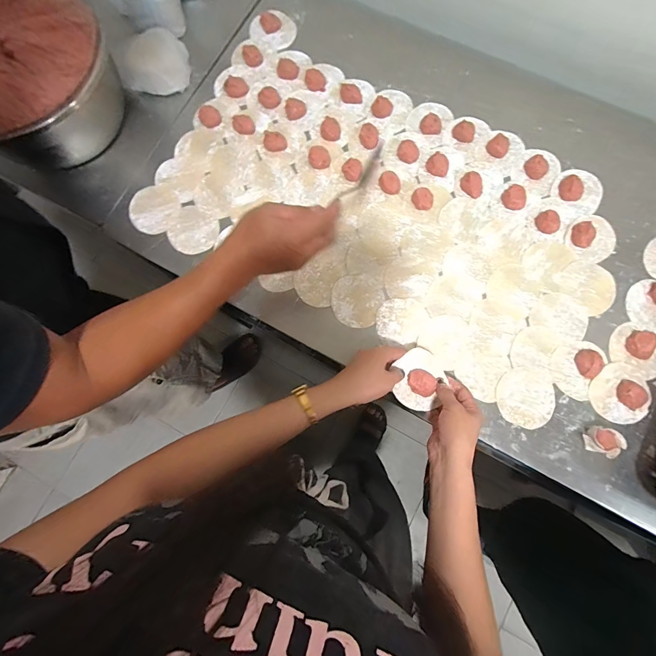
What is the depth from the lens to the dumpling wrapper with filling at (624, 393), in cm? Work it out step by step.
Opposite edges: (588, 395), (651, 396)
Real span across the view: about 9.0 cm
Span in the image = sqrt((651 - 588)^2 + (396 - 395)^2) = 63 px
Focal length: about 340 px
Distance from the camera = focal length * real span / span in the image = 340 * 9.0 / 63 = 48.6 cm
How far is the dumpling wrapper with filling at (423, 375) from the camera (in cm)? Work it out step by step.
Opposite edges: (419, 346), (419, 412)
Real span across the view: about 8.9 cm
Span in the image = 412 - 346 = 66 px
Distance from the camera = focal length * real span / span in the image = 340 * 8.9 / 66 = 45.8 cm
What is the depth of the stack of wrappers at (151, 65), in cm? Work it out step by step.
Opposite edges: (120, 67), (191, 67)
Real span across the view: about 12.2 cm
Span in the image = 191 - 120 = 71 px
Distance from the camera = focal length * real span / span in the image = 340 * 12.2 / 71 = 58.4 cm
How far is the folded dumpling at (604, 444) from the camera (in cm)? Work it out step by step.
Opposite edges: (582, 433), (626, 449)
Real span across the view: about 6.3 cm
Span in the image = sqrt((626 - 582)^2 + (449 - 433)^2) = 47 px
Distance from the camera = focal length * real span / span in the image = 340 * 6.3 / 47 = 45.6 cm
